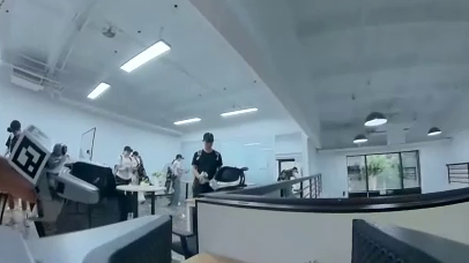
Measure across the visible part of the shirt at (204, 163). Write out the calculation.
True size: about 44.9 cm
Edge pixels: (198, 172), (215, 150)
Size in pixels = sqrt((215 - 198)^2 + (172 - 150)^2) = 28 px
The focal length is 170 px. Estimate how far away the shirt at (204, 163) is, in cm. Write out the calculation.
Depth = focal length * true size / size in pixels = 170 * 44.9 / 28 = 272.6 cm
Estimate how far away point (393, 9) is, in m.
2.03
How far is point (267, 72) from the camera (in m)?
1.80
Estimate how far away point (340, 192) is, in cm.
580.7
